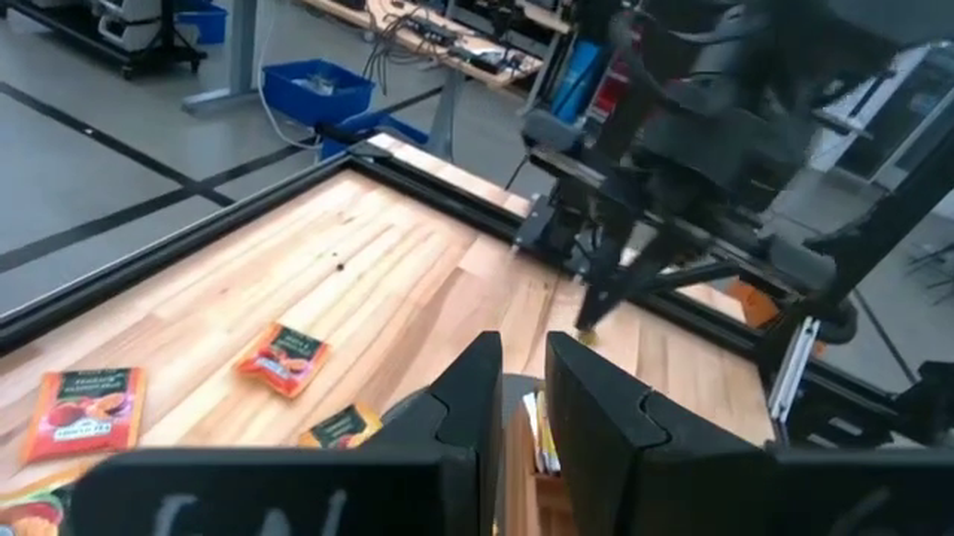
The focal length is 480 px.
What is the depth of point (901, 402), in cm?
73.3
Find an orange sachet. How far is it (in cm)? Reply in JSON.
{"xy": [283, 359], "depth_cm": 46.1}
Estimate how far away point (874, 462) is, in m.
0.034
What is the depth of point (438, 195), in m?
0.804
